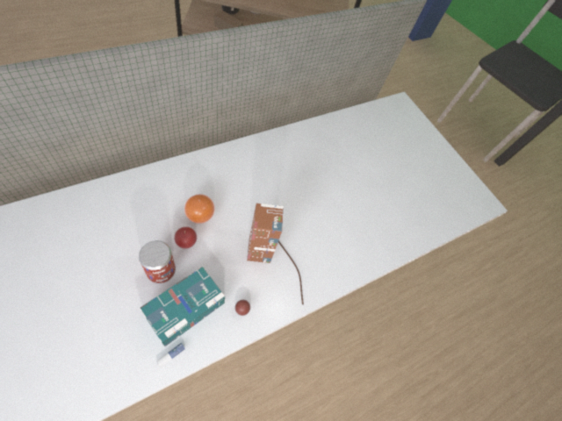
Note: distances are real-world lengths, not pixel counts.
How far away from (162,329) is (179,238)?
0.233 metres

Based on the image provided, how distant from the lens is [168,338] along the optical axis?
79.0cm

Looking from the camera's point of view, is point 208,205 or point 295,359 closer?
point 208,205

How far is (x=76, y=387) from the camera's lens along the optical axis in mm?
769

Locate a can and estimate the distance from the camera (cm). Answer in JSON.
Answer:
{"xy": [157, 261], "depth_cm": 82.1}

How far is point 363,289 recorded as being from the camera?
5.441ft

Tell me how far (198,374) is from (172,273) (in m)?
0.677

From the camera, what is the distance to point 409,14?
1250mm

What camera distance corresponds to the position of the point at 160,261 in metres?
0.822

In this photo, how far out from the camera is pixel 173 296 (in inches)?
32.79

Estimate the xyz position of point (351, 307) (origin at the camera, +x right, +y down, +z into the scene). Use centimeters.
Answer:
(32.1, 44.1, 160.8)

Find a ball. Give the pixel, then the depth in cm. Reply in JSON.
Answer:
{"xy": [242, 307], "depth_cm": 87.1}

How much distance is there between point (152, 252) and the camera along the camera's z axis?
0.830 m

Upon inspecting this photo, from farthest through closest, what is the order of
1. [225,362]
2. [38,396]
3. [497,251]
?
[497,251] > [225,362] > [38,396]

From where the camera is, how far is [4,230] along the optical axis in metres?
0.909

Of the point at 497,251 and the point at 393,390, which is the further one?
the point at 497,251

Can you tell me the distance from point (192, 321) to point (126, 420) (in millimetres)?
747

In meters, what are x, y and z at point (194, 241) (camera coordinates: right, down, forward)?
(-0.230, 0.083, 0.939)

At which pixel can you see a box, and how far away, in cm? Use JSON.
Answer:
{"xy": [264, 232], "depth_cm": 81.9}

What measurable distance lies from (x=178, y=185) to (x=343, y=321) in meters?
0.963
